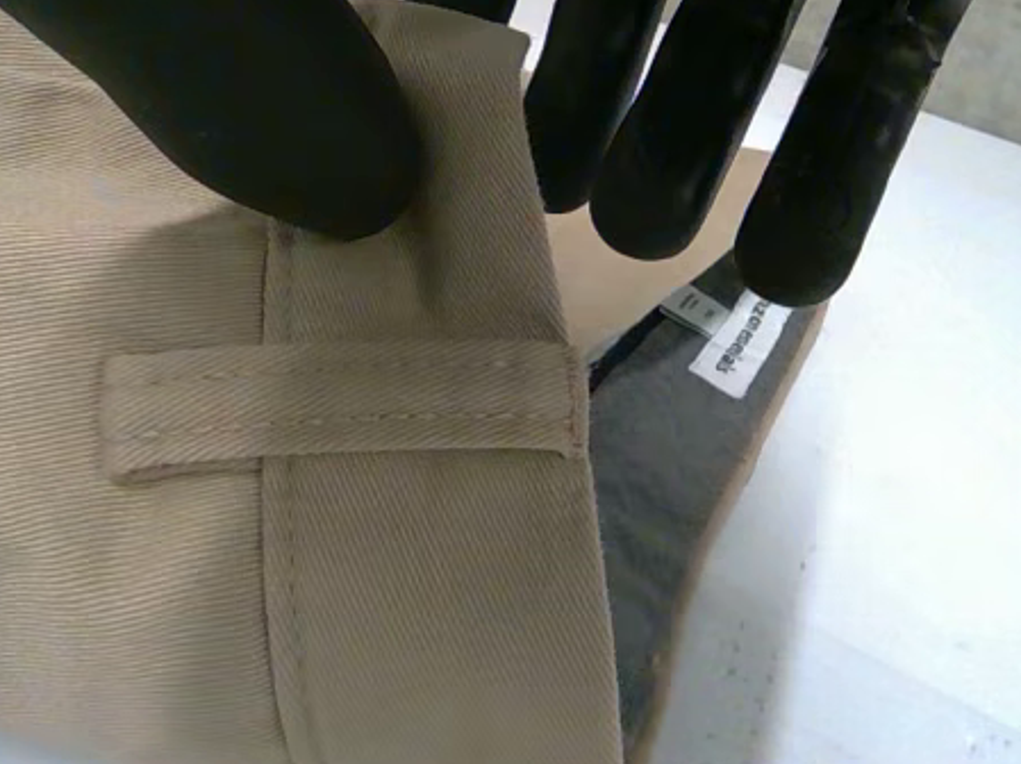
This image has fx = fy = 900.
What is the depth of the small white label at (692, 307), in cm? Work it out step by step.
Actual size: about 1.8 cm
Edges: (672, 295), (720, 325)
Apparent size = sqrt((720 - 672)^2 + (325 - 295)^2) = 57 px
Depth = focal length * actual size / apparent size = 900 * 1.8 / 57 = 28.4 cm
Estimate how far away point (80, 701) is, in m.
0.112
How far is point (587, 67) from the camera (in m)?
0.144
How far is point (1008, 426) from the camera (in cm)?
27.6
